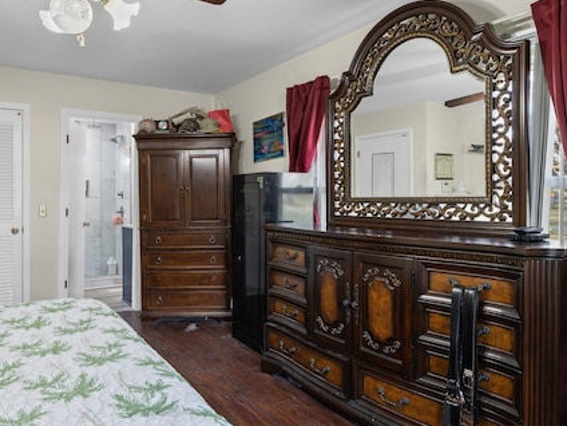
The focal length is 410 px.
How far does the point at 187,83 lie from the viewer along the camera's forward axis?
4.38 m

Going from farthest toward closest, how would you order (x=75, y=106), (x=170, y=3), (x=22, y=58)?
1. (x=75, y=106)
2. (x=22, y=58)
3. (x=170, y=3)

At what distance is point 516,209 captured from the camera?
6.89 feet

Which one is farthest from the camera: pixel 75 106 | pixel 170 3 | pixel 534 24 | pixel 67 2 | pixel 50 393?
pixel 75 106

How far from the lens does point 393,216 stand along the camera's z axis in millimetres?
2572

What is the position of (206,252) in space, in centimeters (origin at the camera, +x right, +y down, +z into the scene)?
(-77, 39, 402)

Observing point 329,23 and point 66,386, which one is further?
point 329,23

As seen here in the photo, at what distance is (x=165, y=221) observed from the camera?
3.97 m

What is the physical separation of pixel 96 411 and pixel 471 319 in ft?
4.79

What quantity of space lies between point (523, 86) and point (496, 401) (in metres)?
1.41

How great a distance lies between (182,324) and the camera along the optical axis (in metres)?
4.04

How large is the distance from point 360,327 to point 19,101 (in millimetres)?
3705

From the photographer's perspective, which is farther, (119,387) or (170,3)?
(170,3)

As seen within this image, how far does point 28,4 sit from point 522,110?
115 inches

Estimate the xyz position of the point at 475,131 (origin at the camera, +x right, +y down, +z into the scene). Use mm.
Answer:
(980, -423, 2267)

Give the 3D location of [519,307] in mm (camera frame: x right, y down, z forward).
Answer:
(892, 360, 1709)

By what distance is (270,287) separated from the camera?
2906 millimetres

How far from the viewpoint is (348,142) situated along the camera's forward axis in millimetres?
2850

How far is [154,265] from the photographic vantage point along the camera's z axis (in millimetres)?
3970

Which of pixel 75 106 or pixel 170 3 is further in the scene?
pixel 75 106

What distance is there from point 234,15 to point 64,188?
8.15 ft

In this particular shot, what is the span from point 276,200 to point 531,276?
204 cm

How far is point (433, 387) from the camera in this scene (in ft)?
6.46
